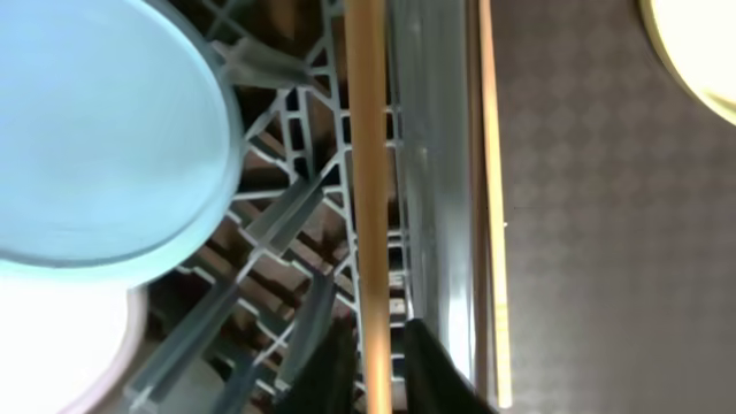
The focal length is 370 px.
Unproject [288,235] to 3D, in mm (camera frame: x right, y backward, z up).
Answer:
(-42, -189, -14)

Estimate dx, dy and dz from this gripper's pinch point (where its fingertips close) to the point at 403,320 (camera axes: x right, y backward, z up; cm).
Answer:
(1.8, -10.8, -2.7)

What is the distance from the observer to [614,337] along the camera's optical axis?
0.218 metres

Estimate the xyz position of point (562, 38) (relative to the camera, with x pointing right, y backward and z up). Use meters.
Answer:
(0.091, -0.175, 0.080)

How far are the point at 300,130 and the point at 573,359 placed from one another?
0.206 m

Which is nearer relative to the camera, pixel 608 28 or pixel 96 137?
pixel 96 137

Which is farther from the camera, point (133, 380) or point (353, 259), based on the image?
point (353, 259)

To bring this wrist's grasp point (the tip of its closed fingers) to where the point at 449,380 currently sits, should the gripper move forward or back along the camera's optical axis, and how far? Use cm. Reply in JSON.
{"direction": "back", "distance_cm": 3.1}

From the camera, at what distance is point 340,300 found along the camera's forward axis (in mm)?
202

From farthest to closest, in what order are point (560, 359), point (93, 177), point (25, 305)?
point (560, 359) > point (25, 305) > point (93, 177)

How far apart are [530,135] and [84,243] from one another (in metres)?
0.186

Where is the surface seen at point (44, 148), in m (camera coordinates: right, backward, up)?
(-0.082, -0.093, 0.015)

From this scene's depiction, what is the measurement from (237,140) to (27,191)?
0.059m

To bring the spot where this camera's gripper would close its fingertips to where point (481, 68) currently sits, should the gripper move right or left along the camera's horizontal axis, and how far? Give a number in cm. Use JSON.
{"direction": "right", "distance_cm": 5.3}

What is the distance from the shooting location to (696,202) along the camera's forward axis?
7.64 inches

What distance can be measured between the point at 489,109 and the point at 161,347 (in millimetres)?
175

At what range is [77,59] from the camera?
9.7 cm

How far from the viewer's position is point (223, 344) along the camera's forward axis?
0.212m

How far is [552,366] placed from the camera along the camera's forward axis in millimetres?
224

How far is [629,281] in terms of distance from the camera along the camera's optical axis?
20.8 centimetres

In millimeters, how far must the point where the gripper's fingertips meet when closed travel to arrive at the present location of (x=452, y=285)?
30

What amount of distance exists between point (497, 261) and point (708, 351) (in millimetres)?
143

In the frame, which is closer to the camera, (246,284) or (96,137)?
(96,137)

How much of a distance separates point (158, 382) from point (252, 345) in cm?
9.0

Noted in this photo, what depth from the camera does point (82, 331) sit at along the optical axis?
13.8cm

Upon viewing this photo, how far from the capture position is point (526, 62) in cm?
17.8

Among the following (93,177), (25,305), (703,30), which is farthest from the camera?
(703,30)
